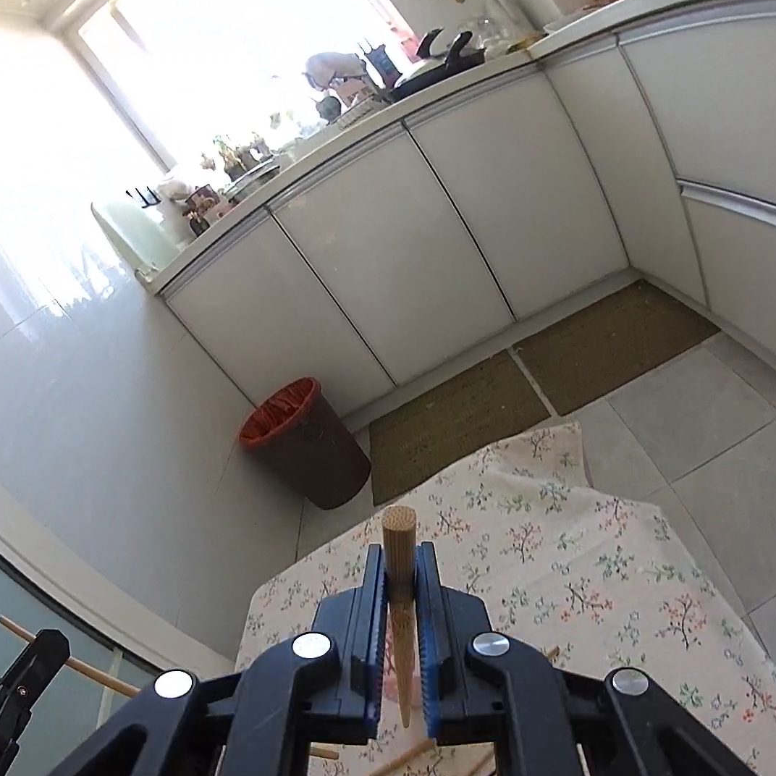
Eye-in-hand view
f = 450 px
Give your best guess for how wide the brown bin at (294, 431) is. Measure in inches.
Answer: Roughly 8.4 in.
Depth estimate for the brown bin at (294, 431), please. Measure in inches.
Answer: Roughly 40.8 in.
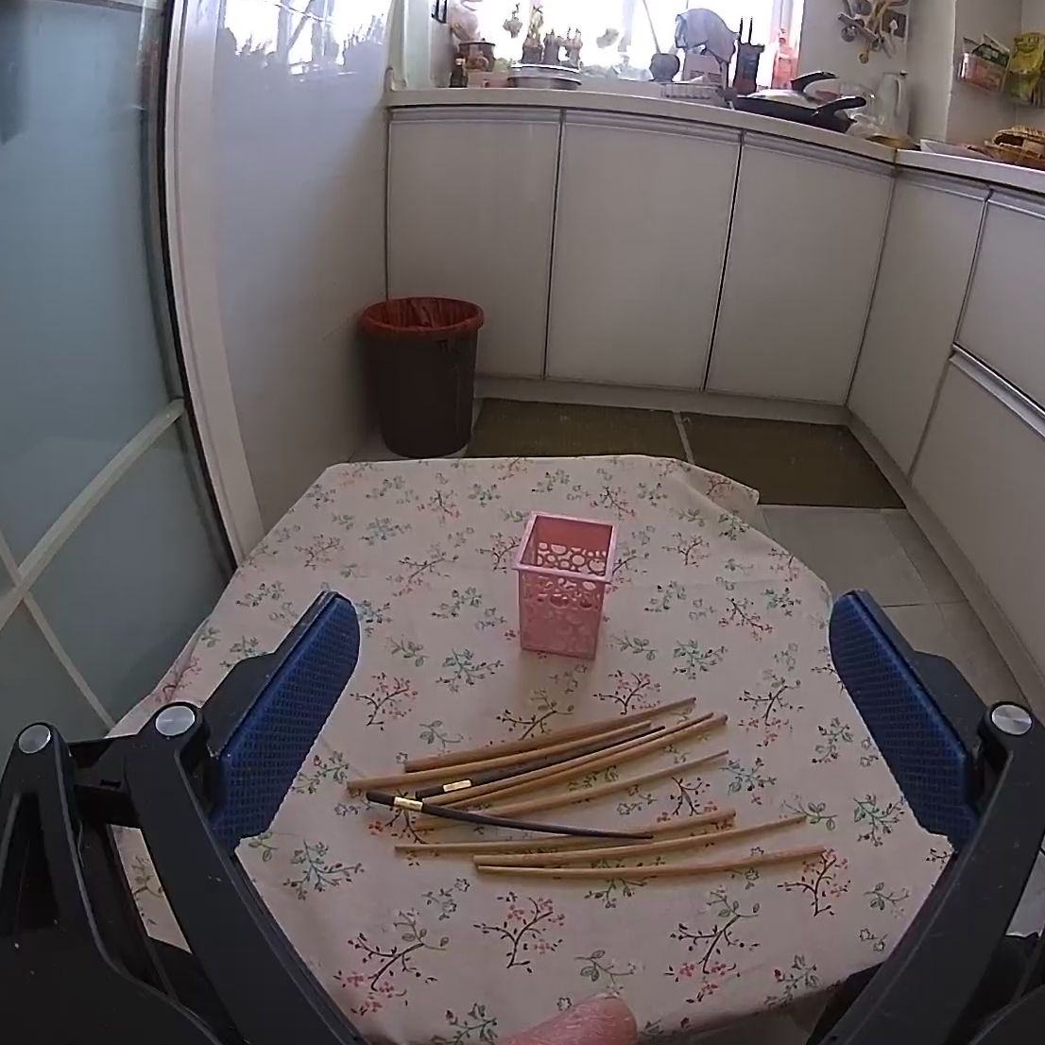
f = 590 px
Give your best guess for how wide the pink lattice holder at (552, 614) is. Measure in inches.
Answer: Roughly 2.6 in.
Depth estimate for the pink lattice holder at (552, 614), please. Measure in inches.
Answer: Roughly 17.9 in.
